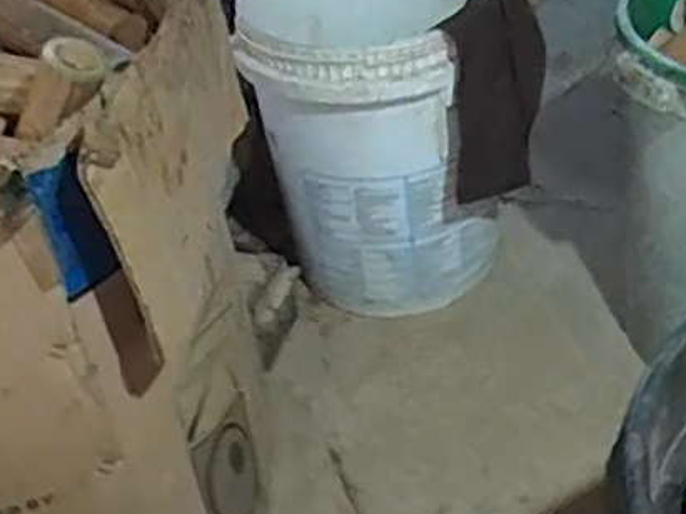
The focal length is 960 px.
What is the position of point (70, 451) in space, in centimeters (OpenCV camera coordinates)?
(-23.7, 17.0, 87.3)

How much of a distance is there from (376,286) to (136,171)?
2.643ft

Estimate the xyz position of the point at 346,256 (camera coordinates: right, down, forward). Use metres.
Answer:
(0.007, -0.002, 1.515)

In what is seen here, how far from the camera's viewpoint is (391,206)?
1.453 m

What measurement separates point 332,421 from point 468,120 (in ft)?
1.552

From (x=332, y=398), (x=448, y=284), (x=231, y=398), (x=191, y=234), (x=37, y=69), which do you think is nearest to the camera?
(x=37, y=69)

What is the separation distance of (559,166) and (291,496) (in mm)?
1166

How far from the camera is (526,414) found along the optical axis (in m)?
1.429

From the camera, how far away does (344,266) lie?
153.1 centimetres

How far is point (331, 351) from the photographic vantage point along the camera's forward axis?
5.331 ft

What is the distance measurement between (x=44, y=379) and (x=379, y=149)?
68.9 centimetres

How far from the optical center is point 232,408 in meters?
1.111

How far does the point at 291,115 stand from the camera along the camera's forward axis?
1406 mm

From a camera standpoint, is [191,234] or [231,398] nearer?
[191,234]

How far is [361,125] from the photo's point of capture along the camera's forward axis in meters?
1.377

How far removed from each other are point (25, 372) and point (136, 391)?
10.0cm

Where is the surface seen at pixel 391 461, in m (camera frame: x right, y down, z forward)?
(0.070, 0.290, 1.377)

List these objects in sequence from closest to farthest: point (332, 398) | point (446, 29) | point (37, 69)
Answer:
point (37, 69)
point (446, 29)
point (332, 398)

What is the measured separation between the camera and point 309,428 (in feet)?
4.525

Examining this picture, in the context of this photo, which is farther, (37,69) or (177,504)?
(177,504)

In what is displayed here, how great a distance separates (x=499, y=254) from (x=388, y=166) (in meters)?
0.322

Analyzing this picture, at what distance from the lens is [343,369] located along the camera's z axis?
5.194 ft

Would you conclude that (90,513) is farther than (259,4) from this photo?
No
